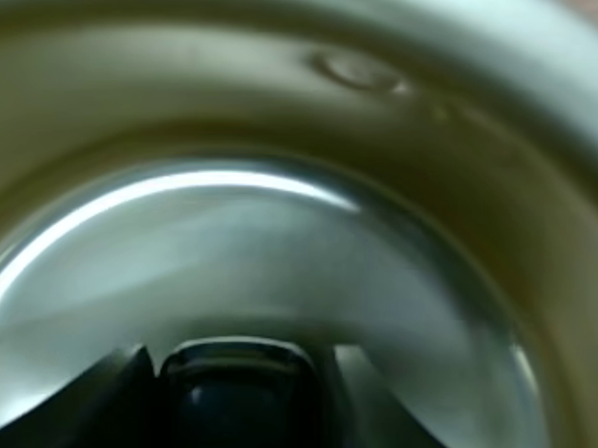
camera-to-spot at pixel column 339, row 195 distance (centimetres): 13
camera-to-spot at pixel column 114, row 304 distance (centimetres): 14
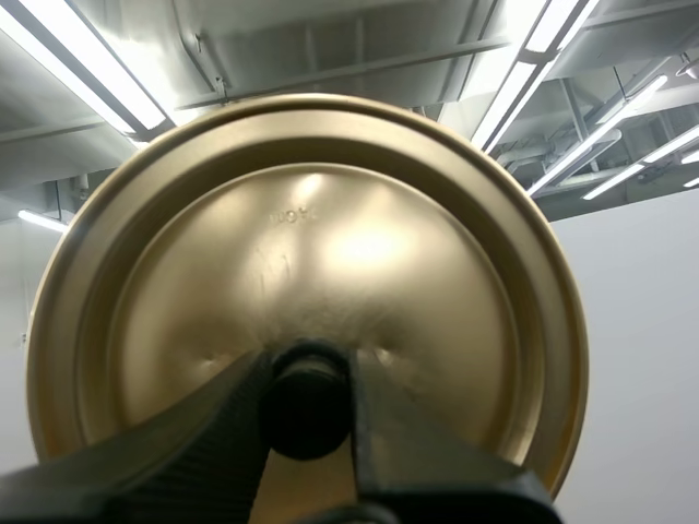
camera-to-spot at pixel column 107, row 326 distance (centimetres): 14
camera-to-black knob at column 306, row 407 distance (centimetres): 11
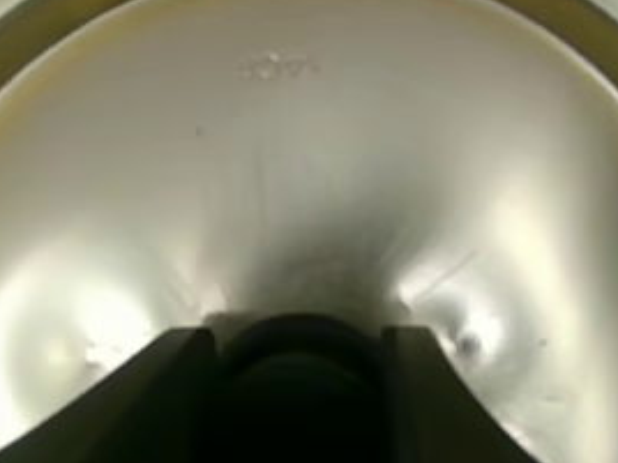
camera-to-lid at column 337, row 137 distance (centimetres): 14
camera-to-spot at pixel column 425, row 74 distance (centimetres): 14
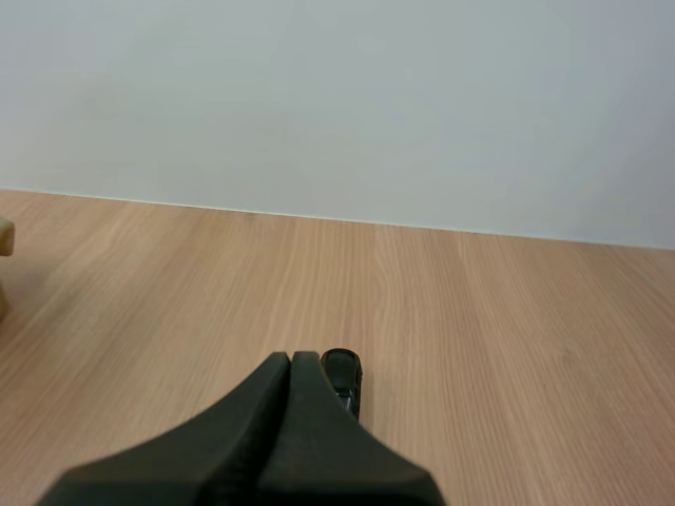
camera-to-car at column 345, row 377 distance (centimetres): 25
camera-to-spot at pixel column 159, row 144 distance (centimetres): 40
